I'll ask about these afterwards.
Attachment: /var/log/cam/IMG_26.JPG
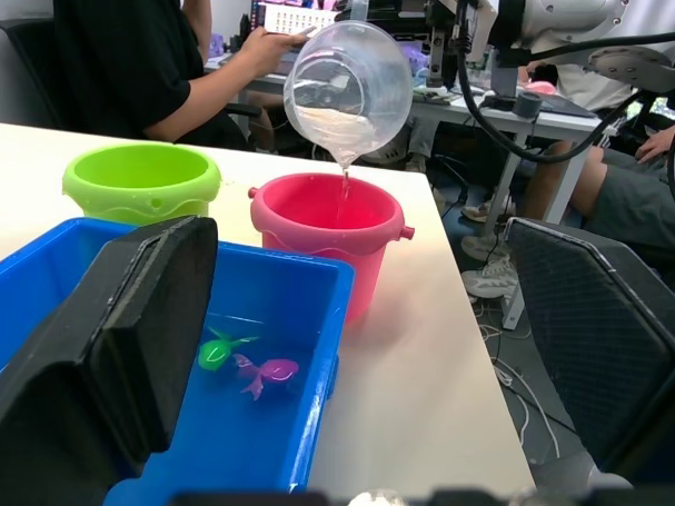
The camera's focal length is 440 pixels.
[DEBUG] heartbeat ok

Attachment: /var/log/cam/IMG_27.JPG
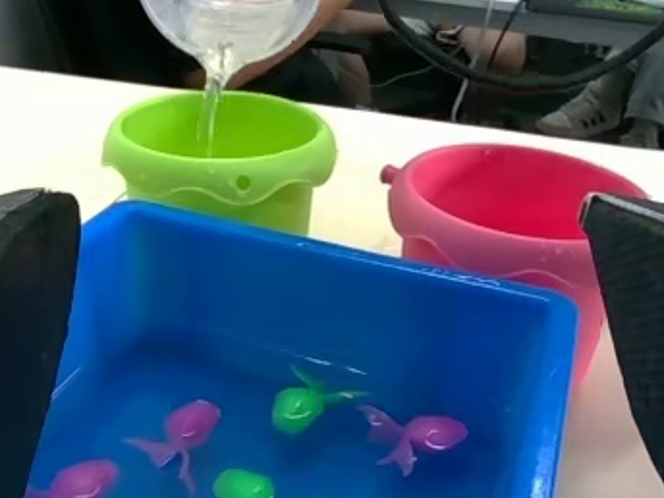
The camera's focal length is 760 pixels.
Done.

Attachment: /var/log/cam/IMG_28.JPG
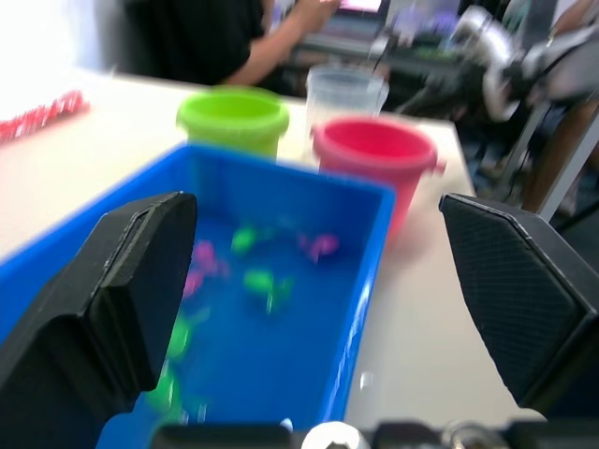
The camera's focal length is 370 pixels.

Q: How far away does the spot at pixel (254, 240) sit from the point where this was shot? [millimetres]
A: 338 millimeters.
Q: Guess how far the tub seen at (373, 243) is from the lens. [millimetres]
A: 243 millimeters.
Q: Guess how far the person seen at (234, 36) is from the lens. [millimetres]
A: 911 millimeters.
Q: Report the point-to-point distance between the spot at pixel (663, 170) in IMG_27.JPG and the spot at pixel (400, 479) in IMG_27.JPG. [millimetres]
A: 392 millimeters.
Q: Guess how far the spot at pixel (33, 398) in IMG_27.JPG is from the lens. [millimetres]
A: 78 millimeters.
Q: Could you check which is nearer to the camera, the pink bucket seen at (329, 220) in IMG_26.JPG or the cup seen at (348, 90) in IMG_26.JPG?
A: The cup.
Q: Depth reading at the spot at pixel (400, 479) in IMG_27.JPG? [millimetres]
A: 289 millimeters.
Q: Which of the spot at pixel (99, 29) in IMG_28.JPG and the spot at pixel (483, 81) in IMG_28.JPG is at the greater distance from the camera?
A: The spot at pixel (99, 29) in IMG_28.JPG.
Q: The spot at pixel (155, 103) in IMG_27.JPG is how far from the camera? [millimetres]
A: 425 millimeters.
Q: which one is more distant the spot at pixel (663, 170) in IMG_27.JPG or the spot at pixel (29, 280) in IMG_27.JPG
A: The spot at pixel (663, 170) in IMG_27.JPG.
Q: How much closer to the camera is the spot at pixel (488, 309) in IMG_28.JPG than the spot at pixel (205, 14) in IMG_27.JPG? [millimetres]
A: 320 millimeters.
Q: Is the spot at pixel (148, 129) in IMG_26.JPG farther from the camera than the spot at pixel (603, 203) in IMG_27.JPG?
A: Yes.
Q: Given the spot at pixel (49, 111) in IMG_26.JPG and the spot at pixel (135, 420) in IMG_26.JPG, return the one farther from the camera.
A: The spot at pixel (49, 111) in IMG_26.JPG.
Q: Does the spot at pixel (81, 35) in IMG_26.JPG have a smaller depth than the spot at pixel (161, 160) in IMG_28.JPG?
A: No.
